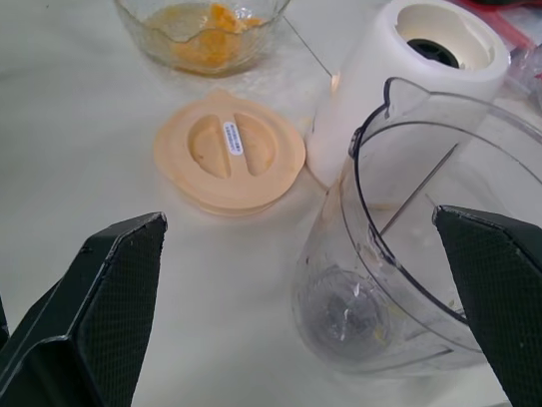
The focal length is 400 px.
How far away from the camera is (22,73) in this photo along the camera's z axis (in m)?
0.380

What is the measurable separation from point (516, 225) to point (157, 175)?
30.9 cm

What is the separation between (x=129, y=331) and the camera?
0.241 ft

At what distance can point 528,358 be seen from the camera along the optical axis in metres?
0.069

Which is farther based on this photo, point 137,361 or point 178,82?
point 178,82

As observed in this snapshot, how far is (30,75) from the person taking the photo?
38.1cm

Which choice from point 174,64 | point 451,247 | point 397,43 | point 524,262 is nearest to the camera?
point 524,262

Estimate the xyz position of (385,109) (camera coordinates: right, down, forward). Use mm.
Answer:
(54, -45, 188)

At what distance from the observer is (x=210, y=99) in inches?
14.90

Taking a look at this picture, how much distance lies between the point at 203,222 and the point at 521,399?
0.281 metres

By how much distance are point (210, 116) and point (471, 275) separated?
0.310m

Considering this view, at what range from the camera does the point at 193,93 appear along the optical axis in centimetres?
41.1

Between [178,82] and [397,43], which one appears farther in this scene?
[178,82]

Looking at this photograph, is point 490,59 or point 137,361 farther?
point 490,59

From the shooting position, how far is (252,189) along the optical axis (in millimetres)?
336

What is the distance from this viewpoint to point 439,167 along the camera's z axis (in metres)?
0.241

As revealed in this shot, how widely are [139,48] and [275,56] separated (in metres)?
0.156

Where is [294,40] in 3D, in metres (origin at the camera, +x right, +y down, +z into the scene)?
(0.030, -0.203, 0.492)

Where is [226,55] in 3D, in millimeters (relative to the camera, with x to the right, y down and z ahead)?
(-46, -152, 403)

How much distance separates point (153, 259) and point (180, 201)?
253 mm

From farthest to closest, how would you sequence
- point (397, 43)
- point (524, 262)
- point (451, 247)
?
1. point (397, 43)
2. point (451, 247)
3. point (524, 262)

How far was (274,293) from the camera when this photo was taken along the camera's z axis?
1.029 ft

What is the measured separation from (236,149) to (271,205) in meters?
0.059
